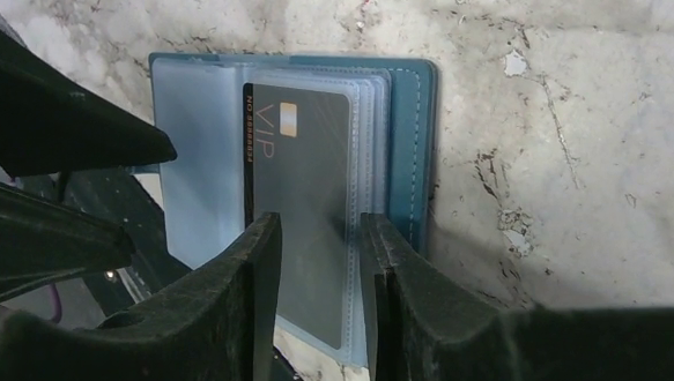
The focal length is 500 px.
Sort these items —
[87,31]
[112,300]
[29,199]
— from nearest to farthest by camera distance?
[29,199], [87,31], [112,300]

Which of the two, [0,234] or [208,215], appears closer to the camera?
[0,234]

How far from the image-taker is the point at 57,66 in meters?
0.35

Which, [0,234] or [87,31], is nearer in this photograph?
[0,234]

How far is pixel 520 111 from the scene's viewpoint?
12.4 cm

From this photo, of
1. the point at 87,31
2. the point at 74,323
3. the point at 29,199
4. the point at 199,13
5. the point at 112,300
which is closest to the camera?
the point at 29,199

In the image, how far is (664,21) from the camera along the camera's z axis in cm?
9.8

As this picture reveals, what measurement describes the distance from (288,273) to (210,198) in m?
0.06

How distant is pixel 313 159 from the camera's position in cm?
16.2

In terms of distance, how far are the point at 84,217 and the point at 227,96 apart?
0.07m

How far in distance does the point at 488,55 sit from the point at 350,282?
3.23 inches

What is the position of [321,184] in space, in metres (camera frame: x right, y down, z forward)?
(-0.005, -0.002, 0.161)

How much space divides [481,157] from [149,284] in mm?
237

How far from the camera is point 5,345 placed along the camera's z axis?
3.3 centimetres

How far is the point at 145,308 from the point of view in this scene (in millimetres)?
81

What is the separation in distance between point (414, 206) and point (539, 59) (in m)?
0.05

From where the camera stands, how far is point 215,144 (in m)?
0.20

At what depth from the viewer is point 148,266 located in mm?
302

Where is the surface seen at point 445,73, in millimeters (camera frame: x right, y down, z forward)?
(30, -32, 136)

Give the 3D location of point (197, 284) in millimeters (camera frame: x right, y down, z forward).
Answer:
(-25, 17, 92)

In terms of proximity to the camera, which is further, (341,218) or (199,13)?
(199,13)

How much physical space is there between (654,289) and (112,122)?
172mm

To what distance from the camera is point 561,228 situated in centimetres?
12.3
